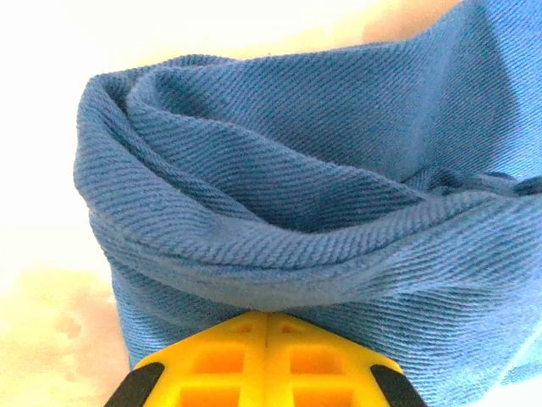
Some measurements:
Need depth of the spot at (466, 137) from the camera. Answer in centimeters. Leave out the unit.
11.5
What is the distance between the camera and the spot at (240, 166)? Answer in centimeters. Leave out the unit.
8.1
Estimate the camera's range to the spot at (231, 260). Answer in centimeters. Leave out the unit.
6.5
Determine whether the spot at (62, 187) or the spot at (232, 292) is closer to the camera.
spot at (232, 292)
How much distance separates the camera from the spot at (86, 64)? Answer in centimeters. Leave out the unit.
8.4
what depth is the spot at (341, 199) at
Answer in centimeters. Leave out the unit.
8.0
